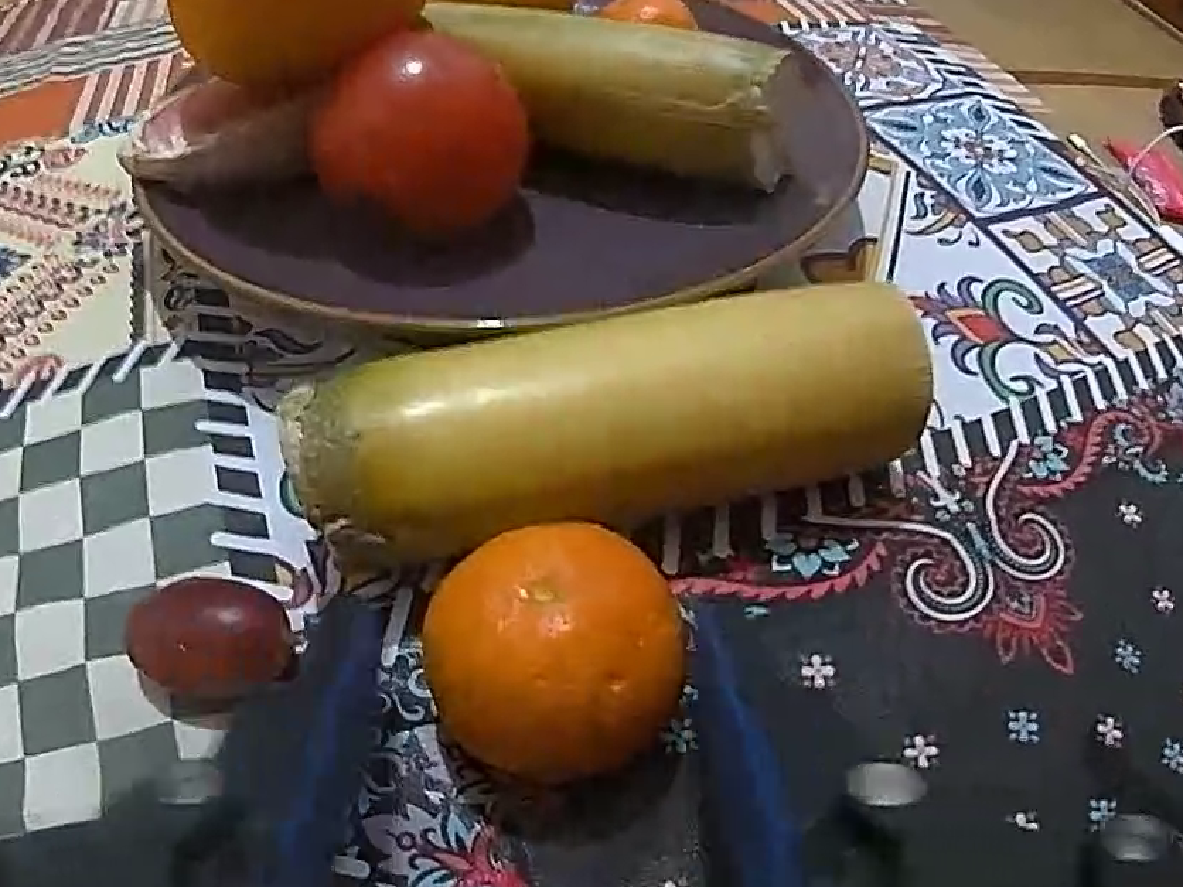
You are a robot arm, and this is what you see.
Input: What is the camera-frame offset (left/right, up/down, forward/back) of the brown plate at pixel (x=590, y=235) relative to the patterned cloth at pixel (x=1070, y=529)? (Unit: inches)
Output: left: 3.8, up: 2.6 and forward: 1.8
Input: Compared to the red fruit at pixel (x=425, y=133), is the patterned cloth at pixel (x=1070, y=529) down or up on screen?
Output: down
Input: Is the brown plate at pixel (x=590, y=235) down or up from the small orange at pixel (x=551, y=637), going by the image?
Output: up
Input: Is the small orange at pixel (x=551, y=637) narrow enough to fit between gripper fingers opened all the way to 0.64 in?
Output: Nope.
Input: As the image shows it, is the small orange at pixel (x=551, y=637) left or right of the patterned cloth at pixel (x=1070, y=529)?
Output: left
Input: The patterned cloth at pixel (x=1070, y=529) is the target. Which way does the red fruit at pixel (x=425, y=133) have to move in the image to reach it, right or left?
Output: right
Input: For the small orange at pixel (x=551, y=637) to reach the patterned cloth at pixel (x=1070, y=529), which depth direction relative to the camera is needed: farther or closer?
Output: farther
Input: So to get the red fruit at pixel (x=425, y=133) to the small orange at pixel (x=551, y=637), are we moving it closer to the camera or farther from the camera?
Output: closer
